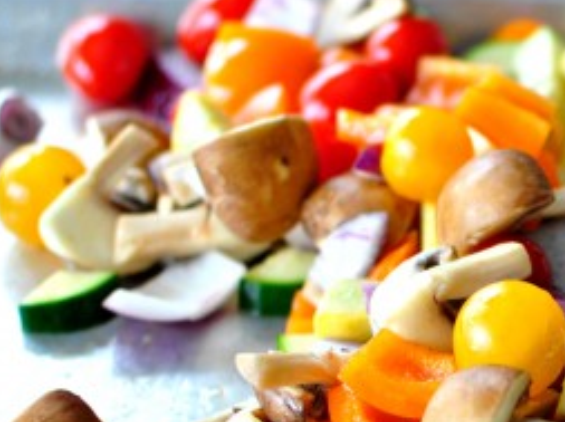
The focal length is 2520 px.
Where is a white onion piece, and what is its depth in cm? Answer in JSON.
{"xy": [182, 291], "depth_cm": 72.5}
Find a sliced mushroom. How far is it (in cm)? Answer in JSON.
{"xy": [438, 289], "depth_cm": 62.5}
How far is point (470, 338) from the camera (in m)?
0.607
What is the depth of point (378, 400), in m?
0.619
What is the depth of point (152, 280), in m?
0.732
